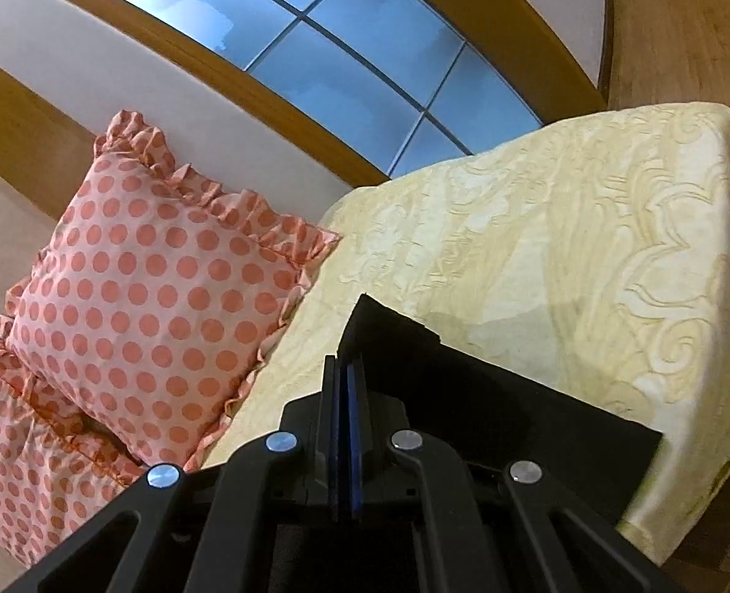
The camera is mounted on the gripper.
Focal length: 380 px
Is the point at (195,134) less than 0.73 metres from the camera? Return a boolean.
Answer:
true
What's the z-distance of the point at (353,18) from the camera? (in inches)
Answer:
40.0 inches, roughly.
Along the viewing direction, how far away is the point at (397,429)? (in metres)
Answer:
Roughly 0.087 metres.
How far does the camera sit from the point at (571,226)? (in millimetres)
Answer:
The depth is 178 millimetres.
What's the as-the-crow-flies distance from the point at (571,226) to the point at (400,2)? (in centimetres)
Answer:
Approximately 137.0 centimetres.
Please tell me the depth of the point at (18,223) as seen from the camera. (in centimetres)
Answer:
Estimated at 45.3 centimetres.
